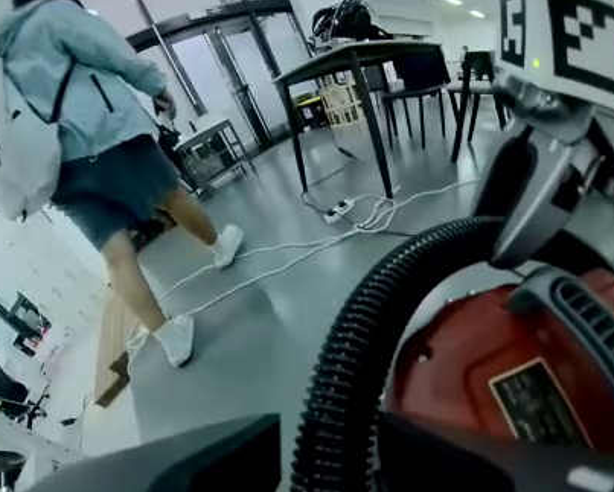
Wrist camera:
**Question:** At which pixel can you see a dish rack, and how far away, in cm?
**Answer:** dish rack not visible

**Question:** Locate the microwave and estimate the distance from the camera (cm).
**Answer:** not in this picture

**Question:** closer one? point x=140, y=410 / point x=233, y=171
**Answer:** point x=140, y=410

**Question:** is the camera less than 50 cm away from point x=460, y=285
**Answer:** no

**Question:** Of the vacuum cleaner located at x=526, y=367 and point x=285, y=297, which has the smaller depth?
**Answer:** vacuum cleaner located at x=526, y=367

